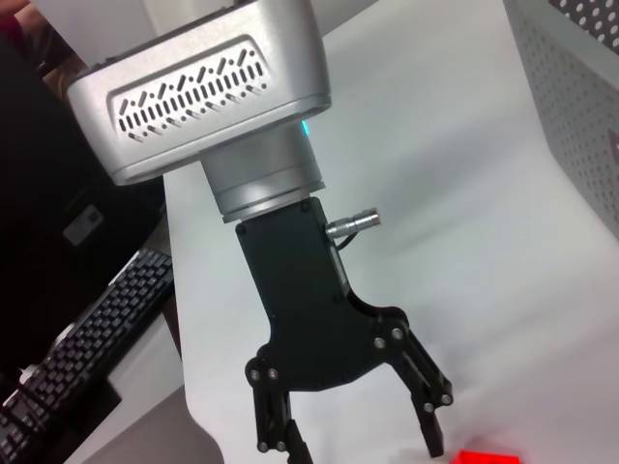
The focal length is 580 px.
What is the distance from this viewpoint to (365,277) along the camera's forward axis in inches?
16.93

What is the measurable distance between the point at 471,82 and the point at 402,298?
217 millimetres

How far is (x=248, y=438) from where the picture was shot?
1.294ft

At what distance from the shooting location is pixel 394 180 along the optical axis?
1.571 feet

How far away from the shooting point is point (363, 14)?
67.3 cm

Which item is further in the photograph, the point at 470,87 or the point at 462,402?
the point at 470,87

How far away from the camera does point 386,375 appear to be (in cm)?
37.3

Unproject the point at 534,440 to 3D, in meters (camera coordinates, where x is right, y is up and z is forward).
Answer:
(0.114, -0.107, 0.308)

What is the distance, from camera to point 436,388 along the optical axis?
0.262 metres

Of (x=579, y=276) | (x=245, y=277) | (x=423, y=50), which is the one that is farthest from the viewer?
(x=423, y=50)

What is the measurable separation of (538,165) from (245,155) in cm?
25.8

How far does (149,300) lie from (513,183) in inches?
22.96

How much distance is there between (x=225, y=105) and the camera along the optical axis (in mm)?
202

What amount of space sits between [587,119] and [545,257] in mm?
108

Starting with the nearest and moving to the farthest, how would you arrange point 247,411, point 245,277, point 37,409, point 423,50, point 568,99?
point 568,99, point 247,411, point 245,277, point 423,50, point 37,409

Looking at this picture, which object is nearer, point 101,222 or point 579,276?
point 579,276

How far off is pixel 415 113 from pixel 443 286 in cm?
18.9

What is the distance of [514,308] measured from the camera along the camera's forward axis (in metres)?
0.359

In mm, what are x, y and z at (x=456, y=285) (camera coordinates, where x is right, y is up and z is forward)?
(93, -33, 388)

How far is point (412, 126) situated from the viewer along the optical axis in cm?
51.0

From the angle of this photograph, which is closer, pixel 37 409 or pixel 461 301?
pixel 461 301

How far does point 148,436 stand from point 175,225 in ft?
0.973

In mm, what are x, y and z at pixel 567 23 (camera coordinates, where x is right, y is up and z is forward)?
(108, 91, 254)
